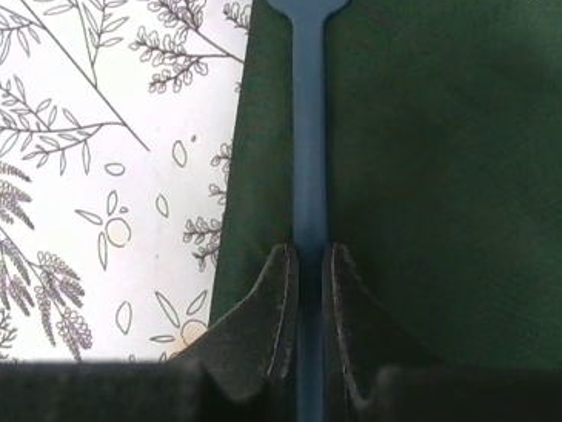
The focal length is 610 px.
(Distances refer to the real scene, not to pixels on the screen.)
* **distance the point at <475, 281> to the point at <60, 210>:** 4.6in.
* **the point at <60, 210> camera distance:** 7.1in.
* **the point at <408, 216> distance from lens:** 5.7in.
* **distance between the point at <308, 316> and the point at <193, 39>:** 3.1in.
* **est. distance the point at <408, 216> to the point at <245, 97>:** 2.1in.
